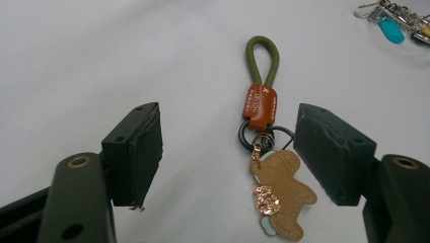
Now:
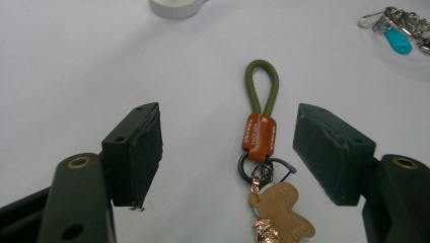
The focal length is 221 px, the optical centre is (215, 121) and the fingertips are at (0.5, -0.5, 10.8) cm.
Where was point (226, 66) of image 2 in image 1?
[227, 40]
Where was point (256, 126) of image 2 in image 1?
[258, 96]
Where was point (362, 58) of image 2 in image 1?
[358, 44]
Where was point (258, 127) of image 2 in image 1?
[259, 96]
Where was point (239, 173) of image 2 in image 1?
[240, 141]
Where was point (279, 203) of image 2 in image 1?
[280, 170]
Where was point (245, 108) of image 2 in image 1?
[246, 81]
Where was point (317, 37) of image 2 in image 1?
[316, 22]
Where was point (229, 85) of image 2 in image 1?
[230, 58]
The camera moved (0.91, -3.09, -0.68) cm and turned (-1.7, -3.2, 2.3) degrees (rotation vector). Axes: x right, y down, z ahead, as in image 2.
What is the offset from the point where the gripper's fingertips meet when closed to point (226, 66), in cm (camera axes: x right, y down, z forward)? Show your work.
Match in image 1: (227, 40)
Lens distortion: small
Corrected for the turn = (227, 40) rotated by (1.7, 3.2, -2.3) degrees = (236, 31)
Disparity in y = 31 - 66 = -35 px
Pixels from centre = 31 - 121 = -90 px
Depth = (focal length * move down - pixels from centre * move ahead) / disparity = (221 * (-3.09) - (-90) * (-0.68)) / (-35) = (-682.89 - 61.2) / (-35) = -744.09 / (-35) = 21.3 cm
Right of the camera = (x - centre x) * depth / focal length = (226 - 215) * 21.3 / 221 = 1.1 cm
Down from the camera = (y - centre y) * depth / focal length = (66 - 121) * 21.3 / 221 = -5.3 cm
From the fingertips = (right, down, depth) - fingertips = (1.1, -5.3, 21.3) - (0.5, -0.5, 10.8) = (0.6, -4.8, 10.5) cm
Between the fingers? no
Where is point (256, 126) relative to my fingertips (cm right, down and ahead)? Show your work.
Match in image 1: (258, 96)
Lens distortion: small
Corrected for the turn = (258, 96) rotated by (1.7, 3.2, -2.3) degrees = (270, 87)
Disparity in y = 87 - 126 = -39 px
Pixels from centre = 87 - 121 = -34 px
Depth = (focal length * move down - pixels from centre * move ahead) / disparity = (221 * (-3.09) - (-34) * (-0.68)) / (-39) = (-682.89 - 23.12) / (-39) = -706.01 / (-39) = 18.1 cm
Right of the camera = (x - centre x) * depth / focal length = (256 - 215) * 18.1 / 221 = 3.4 cm
Down from the camera = (y - centre y) * depth / focal length = (126 - 121) * 18.1 / 221 = 0.4 cm
From the fingertips = (right, down, depth) - fingertips = (3.4, 0.4, 18.1) - (0.5, -0.5, 10.8) = (2.9, 0.9, 7.3) cm
Between the fingers? no
